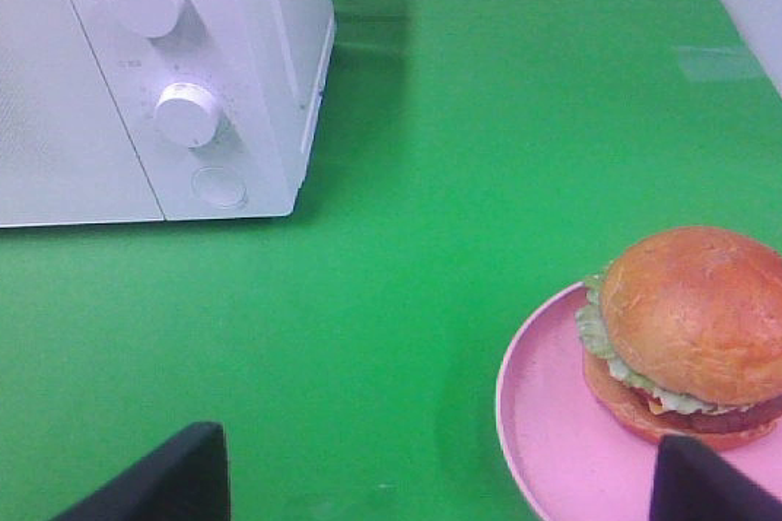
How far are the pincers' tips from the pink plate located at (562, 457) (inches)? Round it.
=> 11 in
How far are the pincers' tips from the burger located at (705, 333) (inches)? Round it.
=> 9 in
